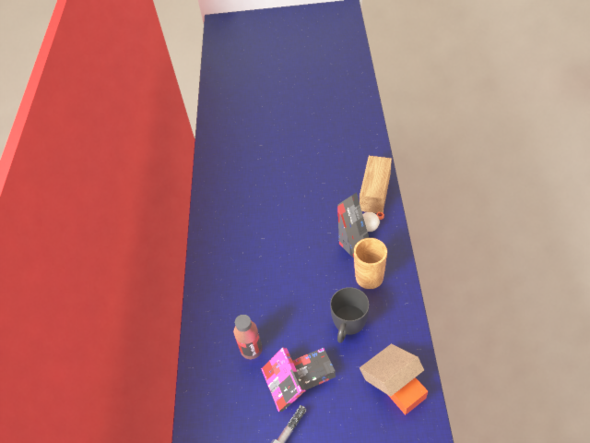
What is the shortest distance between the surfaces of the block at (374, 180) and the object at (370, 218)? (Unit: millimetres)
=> 23
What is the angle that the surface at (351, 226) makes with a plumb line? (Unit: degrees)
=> 20
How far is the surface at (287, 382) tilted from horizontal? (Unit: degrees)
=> 45
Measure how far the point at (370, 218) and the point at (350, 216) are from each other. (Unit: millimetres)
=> 79
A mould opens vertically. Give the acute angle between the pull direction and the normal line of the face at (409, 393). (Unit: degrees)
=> 0
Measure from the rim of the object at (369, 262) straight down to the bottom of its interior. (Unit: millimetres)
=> 96
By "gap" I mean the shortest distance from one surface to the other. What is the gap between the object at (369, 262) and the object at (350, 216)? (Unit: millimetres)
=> 29
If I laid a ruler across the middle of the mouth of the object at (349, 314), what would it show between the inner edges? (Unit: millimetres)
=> 74
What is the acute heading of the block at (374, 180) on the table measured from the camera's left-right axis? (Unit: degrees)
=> 76
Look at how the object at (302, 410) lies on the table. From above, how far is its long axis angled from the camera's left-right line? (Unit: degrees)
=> 55
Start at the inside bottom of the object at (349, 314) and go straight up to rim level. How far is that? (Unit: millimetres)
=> 63
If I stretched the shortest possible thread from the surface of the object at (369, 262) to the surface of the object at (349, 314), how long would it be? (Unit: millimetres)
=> 42
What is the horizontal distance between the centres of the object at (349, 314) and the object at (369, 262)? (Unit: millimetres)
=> 114
